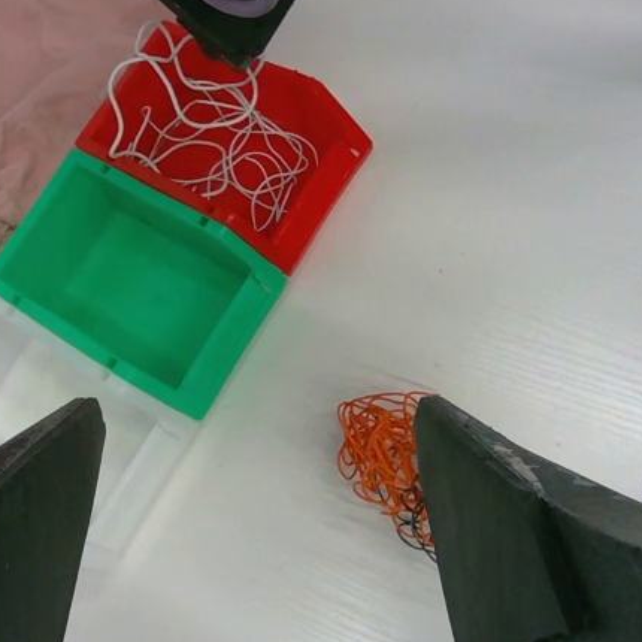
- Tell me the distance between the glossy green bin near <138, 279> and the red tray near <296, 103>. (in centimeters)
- 18.4 centimeters
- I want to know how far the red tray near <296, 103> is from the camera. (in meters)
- 0.478 meters
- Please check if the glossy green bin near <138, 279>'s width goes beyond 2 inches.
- Yes
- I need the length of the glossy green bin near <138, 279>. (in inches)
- 7.2 inches
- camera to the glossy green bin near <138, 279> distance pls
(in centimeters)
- 52.0 centimeters
